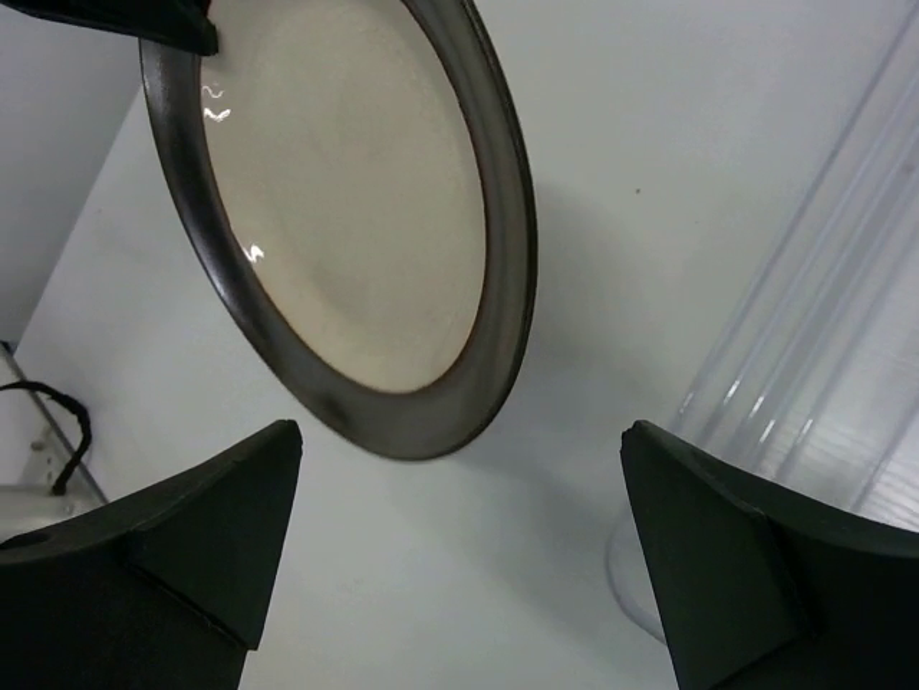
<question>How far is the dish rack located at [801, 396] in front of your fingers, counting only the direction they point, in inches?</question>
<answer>Roughly 2.8 in ahead of the tips.</answer>
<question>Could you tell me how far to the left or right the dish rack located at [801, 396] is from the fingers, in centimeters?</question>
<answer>15.5 cm right, approximately.</answer>
